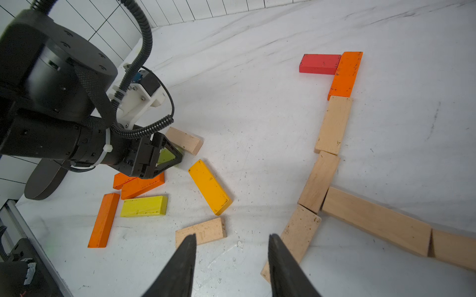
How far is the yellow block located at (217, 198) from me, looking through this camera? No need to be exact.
About 25 centimetres
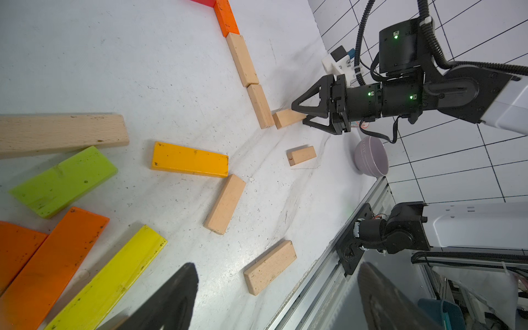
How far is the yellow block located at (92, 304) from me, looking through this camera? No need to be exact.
About 15 centimetres
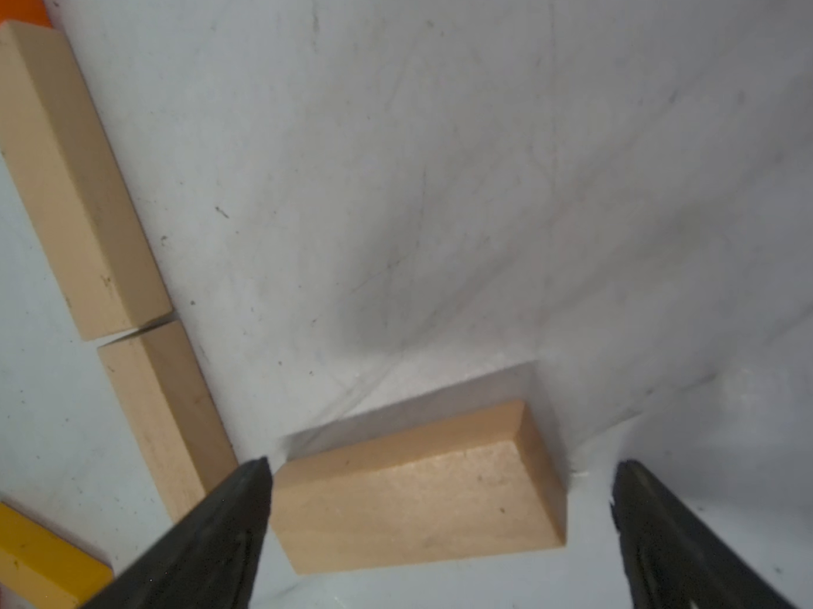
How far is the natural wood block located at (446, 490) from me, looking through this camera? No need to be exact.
About 10 centimetres
